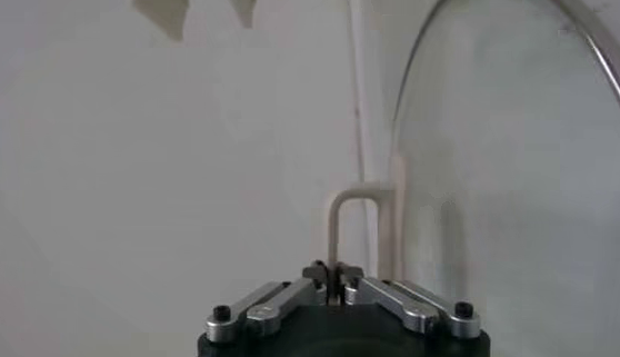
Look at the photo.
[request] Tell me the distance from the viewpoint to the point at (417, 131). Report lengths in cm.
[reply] 29 centimetres
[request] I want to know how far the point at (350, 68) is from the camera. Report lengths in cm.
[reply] 57 centimetres
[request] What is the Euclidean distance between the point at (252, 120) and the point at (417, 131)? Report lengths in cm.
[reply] 34 centimetres
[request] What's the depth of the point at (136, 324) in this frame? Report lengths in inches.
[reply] 23 inches
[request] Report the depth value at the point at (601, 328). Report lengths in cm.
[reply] 12 centimetres
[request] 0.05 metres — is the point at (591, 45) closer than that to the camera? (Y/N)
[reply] N
